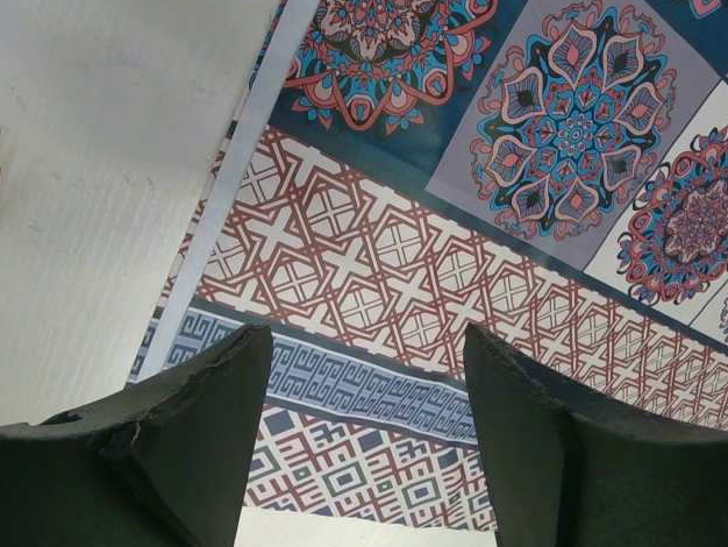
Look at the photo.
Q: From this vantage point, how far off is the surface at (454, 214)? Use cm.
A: about 22.0 cm
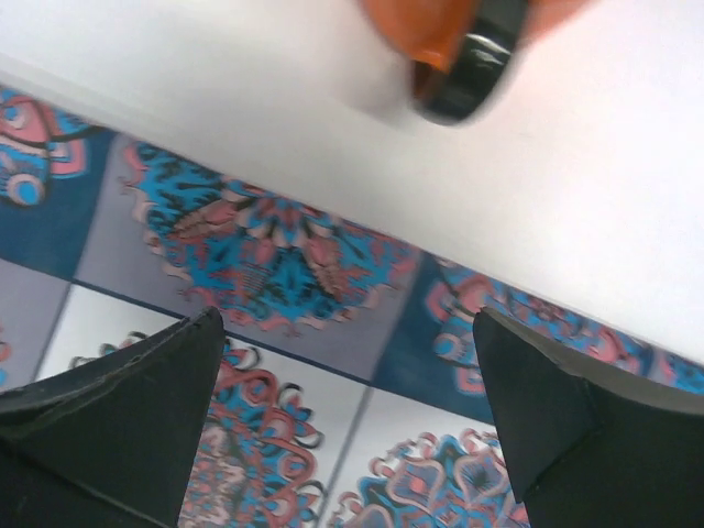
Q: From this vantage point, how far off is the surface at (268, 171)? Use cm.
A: about 16.1 cm
